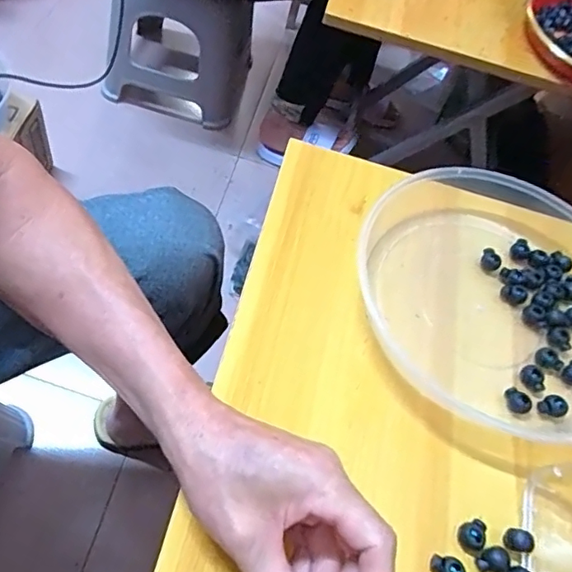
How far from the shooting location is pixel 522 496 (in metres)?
0.390

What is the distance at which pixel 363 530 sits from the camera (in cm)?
26.9

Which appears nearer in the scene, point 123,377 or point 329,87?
point 123,377

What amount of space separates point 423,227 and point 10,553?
27.16 inches

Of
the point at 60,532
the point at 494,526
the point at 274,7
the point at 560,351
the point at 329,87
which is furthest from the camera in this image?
the point at 274,7

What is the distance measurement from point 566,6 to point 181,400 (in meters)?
0.765

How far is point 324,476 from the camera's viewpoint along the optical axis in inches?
10.91

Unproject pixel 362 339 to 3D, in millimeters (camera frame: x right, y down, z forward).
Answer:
(55, 39, 419)

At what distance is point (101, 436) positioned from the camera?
780 mm

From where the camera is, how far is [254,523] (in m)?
0.277

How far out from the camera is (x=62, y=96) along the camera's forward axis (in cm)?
113.5

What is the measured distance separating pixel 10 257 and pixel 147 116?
0.942 meters

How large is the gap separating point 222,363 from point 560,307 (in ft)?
0.928

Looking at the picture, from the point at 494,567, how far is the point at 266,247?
265mm

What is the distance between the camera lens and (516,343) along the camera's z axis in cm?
44.8

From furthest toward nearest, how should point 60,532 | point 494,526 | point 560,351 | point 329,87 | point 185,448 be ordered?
point 329,87
point 60,532
point 560,351
point 494,526
point 185,448

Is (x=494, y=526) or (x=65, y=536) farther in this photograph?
(x=65, y=536)

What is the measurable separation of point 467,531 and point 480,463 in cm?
5.0

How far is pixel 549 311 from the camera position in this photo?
45.7 centimetres

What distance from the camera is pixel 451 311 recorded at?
45.0 cm

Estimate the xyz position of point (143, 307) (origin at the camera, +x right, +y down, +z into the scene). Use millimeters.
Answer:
(-96, 13, 334)

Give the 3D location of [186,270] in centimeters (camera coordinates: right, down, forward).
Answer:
(-8.0, -1.3, 40.3)

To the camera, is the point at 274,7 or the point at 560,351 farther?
the point at 274,7
